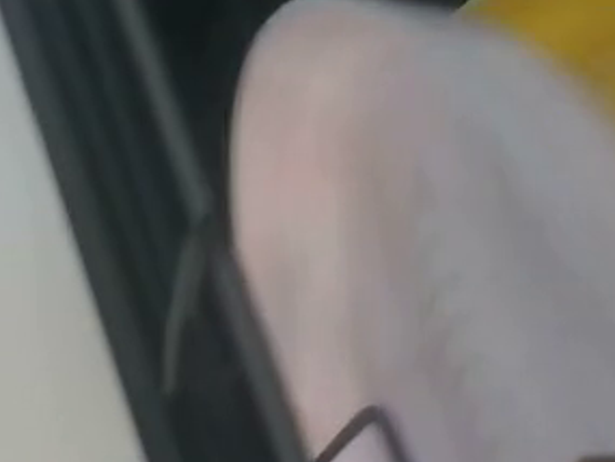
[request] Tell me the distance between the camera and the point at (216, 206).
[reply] The camera is 8.6 in from the point at (216, 206).
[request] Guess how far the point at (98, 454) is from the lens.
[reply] It's roughly 12.8 in from the lens.
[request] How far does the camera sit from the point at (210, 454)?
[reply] Roughly 11.9 in.
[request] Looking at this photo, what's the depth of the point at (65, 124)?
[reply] Close to 13.4 in.
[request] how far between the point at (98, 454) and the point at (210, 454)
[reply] Looks like 1.5 in.
